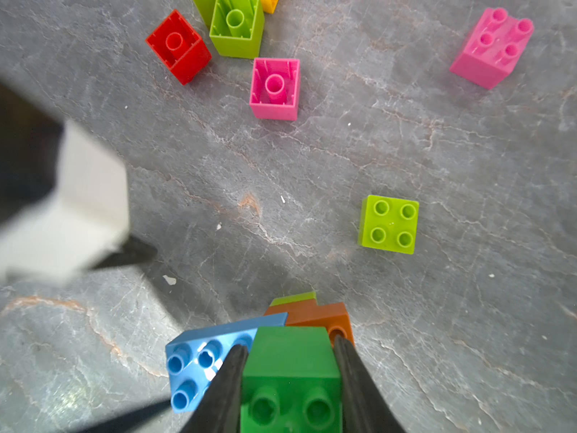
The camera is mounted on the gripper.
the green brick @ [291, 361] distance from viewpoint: 8.2 centimeters
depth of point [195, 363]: 12.1 centimeters
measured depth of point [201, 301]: 18.3 centimeters
